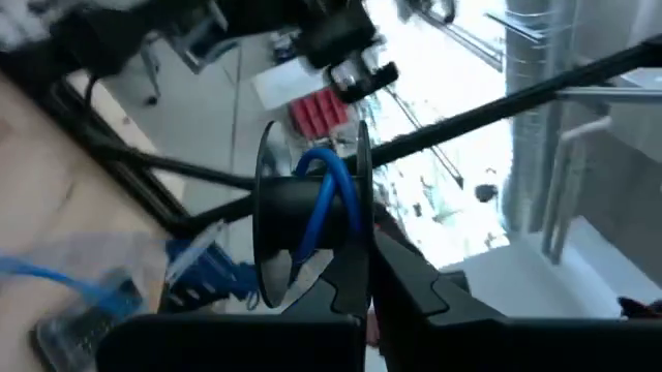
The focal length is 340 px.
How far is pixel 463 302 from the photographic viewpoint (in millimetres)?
61

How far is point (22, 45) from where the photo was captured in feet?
1.488

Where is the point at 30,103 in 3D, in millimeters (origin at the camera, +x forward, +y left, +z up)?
(465, 424, 119)

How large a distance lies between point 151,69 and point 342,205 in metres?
3.090

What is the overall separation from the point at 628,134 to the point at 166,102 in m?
3.203

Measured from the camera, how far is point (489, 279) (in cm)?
347.4

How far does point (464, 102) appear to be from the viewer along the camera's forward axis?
13.770ft

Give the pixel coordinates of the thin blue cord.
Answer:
(323, 198)

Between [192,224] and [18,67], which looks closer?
[18,67]

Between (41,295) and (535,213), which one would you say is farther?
(535,213)

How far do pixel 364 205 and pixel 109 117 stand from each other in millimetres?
669

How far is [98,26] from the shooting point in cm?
43.8

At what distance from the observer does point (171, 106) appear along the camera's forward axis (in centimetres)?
280.2

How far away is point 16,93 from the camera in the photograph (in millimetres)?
449

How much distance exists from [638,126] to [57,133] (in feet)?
8.055

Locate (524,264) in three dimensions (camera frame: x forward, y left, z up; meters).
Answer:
(3.442, -1.986, -0.780)

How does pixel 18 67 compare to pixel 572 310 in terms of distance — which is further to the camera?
pixel 572 310

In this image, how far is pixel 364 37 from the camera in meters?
0.238
